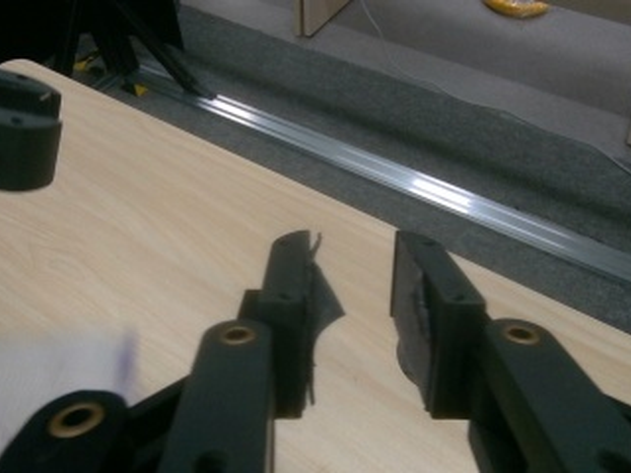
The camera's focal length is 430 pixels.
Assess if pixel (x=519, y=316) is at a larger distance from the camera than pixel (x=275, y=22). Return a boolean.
false
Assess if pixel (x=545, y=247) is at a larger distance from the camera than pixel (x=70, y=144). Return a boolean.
true
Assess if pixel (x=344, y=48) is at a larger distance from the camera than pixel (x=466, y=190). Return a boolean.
true
